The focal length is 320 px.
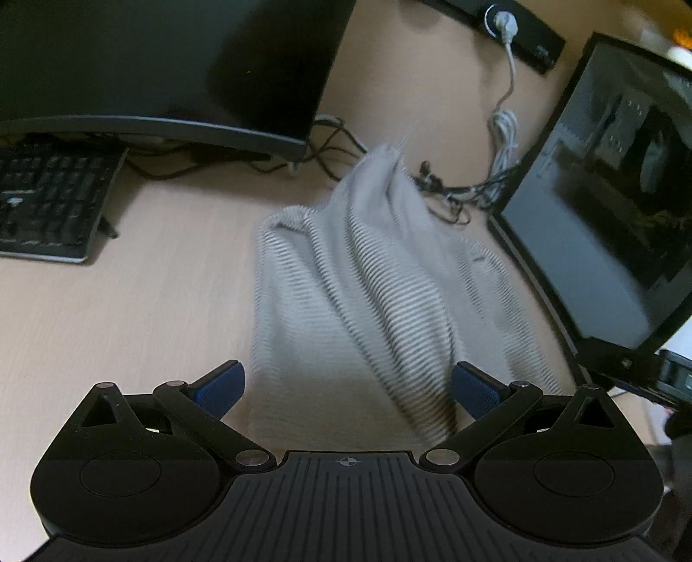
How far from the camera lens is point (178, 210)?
293 mm

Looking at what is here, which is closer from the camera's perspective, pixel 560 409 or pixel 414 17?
pixel 560 409

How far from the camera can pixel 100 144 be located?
0.778 ft

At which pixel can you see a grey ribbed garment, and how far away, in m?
[368, 281], 0.250 m

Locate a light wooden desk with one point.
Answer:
(129, 324)

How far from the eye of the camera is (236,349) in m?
0.22

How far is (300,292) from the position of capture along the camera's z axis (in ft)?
0.83

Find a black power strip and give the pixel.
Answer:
(523, 30)

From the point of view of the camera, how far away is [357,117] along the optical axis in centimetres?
43.7

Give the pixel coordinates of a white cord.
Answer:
(506,126)

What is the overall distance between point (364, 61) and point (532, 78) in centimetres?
28.5

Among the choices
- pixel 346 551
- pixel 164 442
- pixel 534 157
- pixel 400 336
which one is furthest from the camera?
pixel 534 157

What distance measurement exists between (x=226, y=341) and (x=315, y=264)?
0.10m

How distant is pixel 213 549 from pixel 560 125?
55.5cm

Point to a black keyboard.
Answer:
[47,202]

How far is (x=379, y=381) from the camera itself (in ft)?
0.71

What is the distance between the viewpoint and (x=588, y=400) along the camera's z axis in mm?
74

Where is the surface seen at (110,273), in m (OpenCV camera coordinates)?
(-0.194, -0.012, 0.216)

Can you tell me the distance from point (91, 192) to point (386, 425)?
1.016 feet

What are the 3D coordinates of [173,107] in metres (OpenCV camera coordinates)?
(-0.142, -0.149, 0.210)

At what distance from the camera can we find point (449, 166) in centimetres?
50.9

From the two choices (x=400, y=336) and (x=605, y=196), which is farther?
(x=605, y=196)
